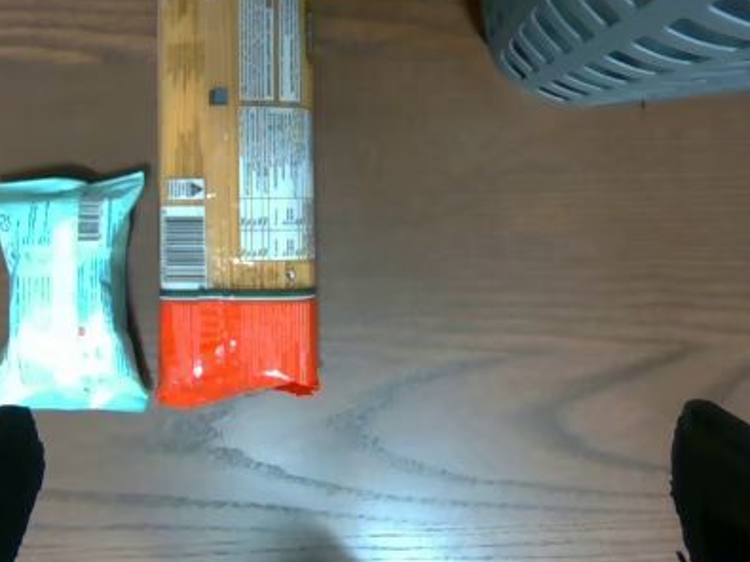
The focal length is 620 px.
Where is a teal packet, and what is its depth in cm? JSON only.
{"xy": [67, 365], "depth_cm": 31.9}
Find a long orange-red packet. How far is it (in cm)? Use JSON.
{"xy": [236, 80], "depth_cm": 31.9}
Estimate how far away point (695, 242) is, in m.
0.360
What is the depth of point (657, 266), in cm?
35.9
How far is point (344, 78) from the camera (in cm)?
35.6
